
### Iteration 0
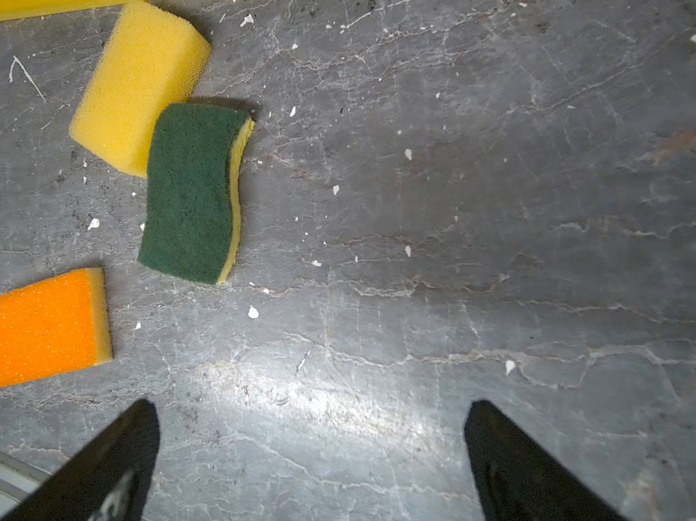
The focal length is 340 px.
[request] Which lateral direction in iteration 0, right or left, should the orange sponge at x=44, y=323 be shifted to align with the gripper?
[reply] right

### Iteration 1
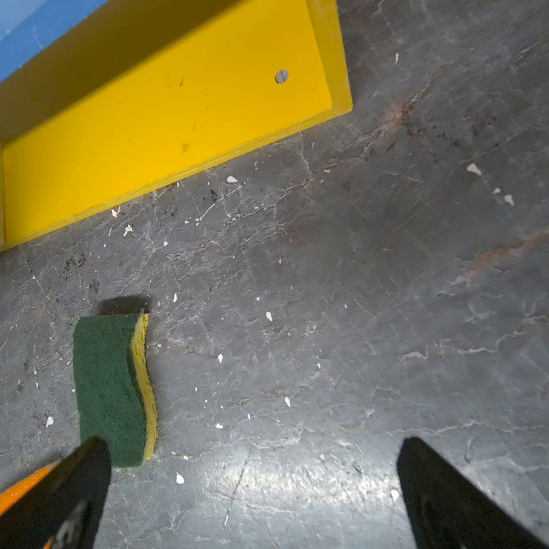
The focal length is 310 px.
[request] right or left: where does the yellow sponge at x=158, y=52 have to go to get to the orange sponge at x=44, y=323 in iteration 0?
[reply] left
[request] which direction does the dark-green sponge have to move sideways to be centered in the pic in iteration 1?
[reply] right
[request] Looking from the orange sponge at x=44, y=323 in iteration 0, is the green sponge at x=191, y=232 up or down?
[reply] up
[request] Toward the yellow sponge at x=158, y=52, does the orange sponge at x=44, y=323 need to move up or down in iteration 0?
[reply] up
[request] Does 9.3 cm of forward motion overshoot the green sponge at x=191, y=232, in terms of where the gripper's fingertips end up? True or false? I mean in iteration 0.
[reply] false
